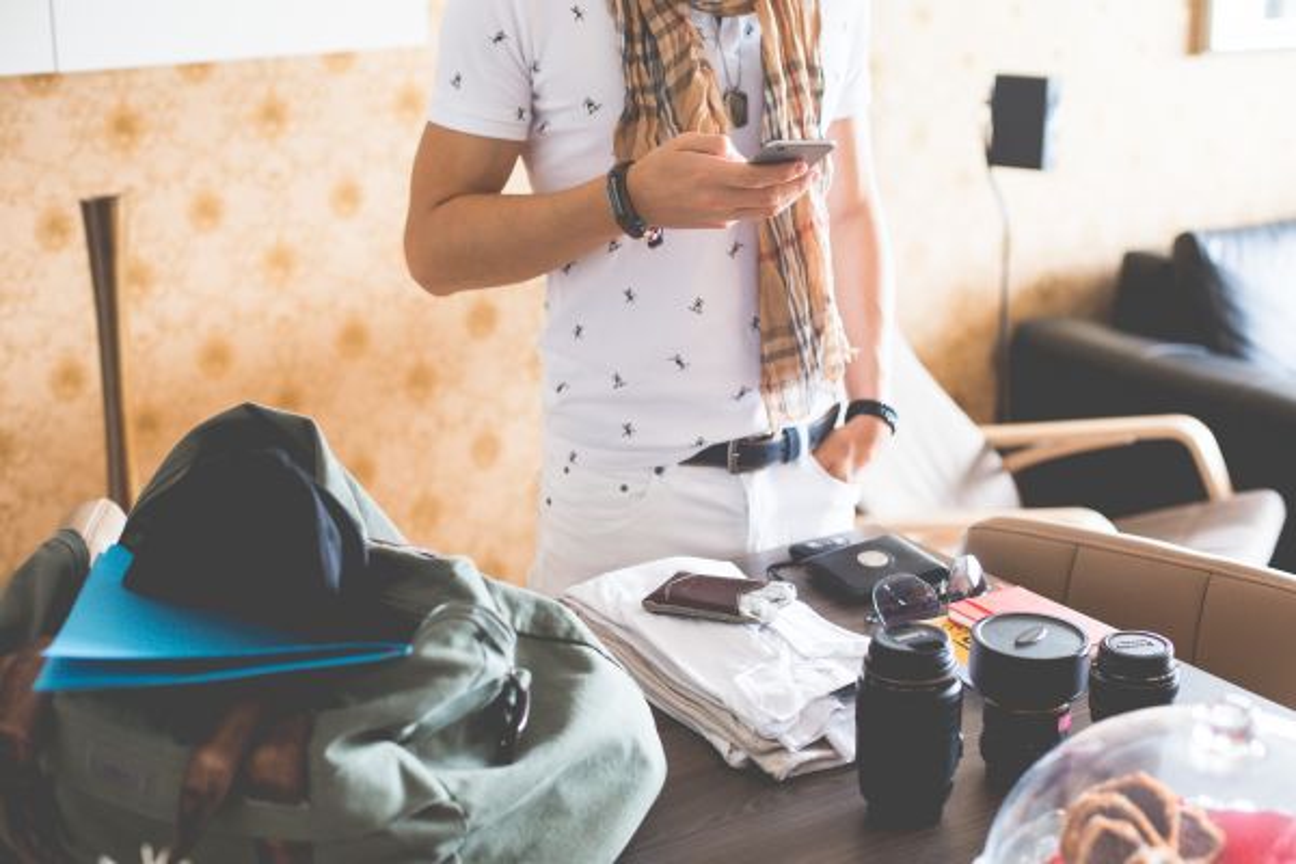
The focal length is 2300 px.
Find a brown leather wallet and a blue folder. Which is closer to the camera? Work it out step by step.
Brown leather wallet: pixel (703, 597), depth ≈ 215.9 cm
Blue folder: pixel (178, 642), depth ≈ 177.3 cm
Depths: 177.3 < 215.9
Closer: blue folder
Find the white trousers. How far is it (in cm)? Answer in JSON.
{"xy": [679, 515], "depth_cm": 246.0}
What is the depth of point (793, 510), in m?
2.51
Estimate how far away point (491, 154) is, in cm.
241.1
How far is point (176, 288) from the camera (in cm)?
351.7
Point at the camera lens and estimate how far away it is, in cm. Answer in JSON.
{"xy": [908, 724], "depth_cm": 185.8}
